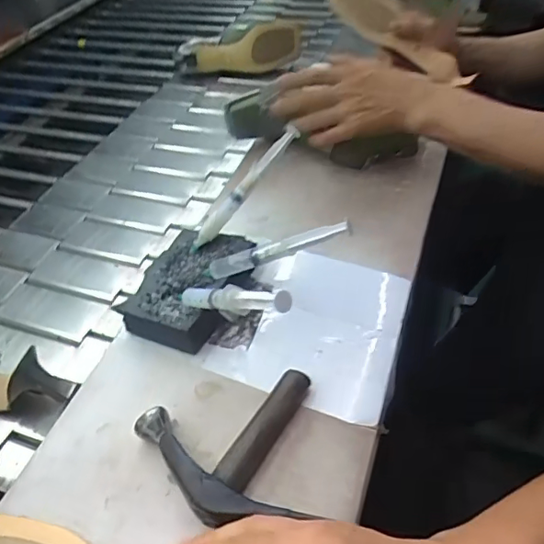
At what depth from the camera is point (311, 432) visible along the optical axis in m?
0.42

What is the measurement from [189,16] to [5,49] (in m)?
0.45

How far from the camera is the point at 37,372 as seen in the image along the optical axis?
495 mm

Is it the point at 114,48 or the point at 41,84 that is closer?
the point at 41,84

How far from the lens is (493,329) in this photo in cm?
71.8

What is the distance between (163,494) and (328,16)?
44.54 inches

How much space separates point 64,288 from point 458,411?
590 mm

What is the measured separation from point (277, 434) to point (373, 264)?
222 millimetres

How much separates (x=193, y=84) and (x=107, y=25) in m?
0.56

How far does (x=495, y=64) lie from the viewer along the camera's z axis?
85.2cm

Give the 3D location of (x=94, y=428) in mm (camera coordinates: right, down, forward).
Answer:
(-144, 127, 432)

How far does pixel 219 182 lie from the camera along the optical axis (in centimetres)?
79.7

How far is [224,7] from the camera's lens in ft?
4.60

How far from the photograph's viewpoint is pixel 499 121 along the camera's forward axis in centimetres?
54.9

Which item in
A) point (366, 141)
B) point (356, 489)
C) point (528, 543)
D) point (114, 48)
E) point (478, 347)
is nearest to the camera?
point (528, 543)

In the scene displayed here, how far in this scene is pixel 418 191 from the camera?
0.65 meters

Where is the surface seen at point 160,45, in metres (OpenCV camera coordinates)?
(-0.253, -0.514, 1.207)

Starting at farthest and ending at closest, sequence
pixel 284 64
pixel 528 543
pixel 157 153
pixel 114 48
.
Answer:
pixel 114 48 > pixel 284 64 > pixel 157 153 > pixel 528 543

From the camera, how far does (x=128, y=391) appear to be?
1.495 ft

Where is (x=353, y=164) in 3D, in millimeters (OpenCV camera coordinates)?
(105, -138, 687)

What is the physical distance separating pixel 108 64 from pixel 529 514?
118.0 cm
